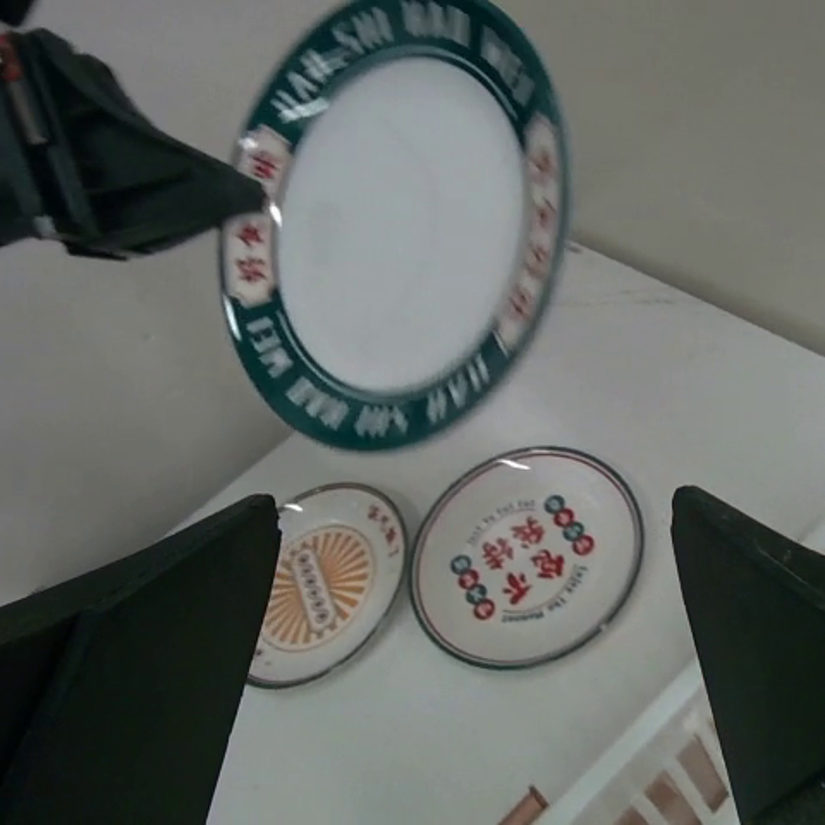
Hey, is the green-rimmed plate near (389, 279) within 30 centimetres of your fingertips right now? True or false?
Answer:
true
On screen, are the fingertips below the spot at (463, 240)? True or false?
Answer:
true
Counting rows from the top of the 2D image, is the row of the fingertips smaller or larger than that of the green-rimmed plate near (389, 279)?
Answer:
larger
